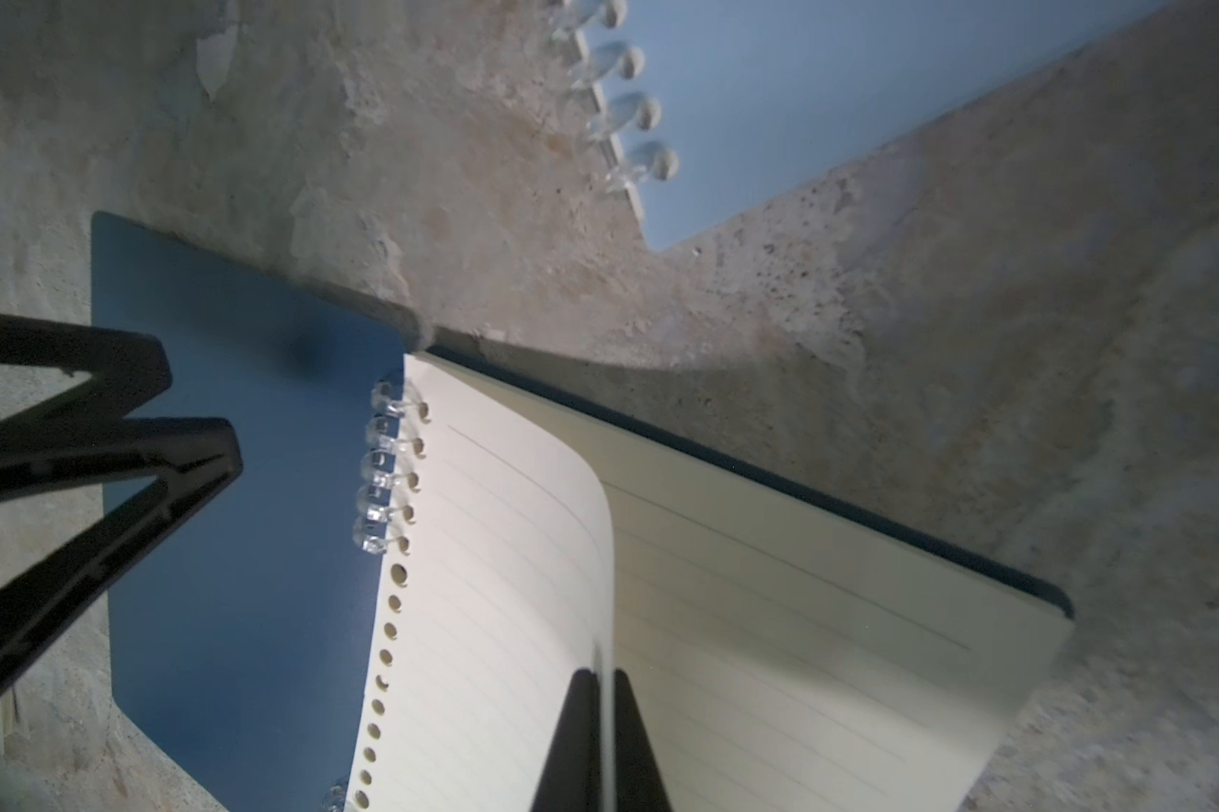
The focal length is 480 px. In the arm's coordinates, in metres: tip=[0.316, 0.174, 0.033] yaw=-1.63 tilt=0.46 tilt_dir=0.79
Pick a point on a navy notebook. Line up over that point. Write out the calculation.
Navy notebook: at (458, 538)
Where the gripper would land: (628, 623)
Offset right in the image ~ -0.049 m
Offset up in the image ~ 0.014 m
Image right, in the arm's axes = (cos(yaw), sin(yaw)) = (cos(-1.63), sin(-1.63)) = (-0.059, -0.998)
Image up, in the arm's axes = (-sin(yaw), cos(yaw)) = (0.998, -0.059)
Move = offset right * image right + offset up * image up = -0.049 * (-0.059, -0.998) + 0.014 * (0.998, -0.059) = (0.017, 0.048) m
New position = tip + move = (0.316, 0.174) + (0.017, 0.048) = (0.333, 0.222) m
Distance to move = sqrt(0.017**2 + 0.048**2) = 0.051 m
Lined up before moving (within 0.02 m)? 0.051 >= 0.02, so no
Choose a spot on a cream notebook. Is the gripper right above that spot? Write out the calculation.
Cream notebook: at (834, 666)
Where the gripper would land: (628, 623)
Offset right in the image ~ 0.047 m
Offset up in the image ~ 0.000 m
Image right, in the arm's axes = (cos(yaw), sin(yaw)) = (cos(-1.63), sin(-1.63)) = (-0.059, -0.998)
Image up, in the arm's axes = (-sin(yaw), cos(yaw)) = (0.998, -0.059)
Move = offset right * image right + offset up * image up = 0.047 * (-0.059, -0.998) + 0.000 * (0.998, -0.059) = (-0.003, -0.047) m
New position = tip + move = (0.316, 0.174) + (-0.003, -0.047) = (0.313, 0.127) m
Distance to move = sqrt((-0.003)**2 + (-0.047)**2) = 0.047 m
Lined up (within 0.02 m)? 0.047 >= 0.02, so no
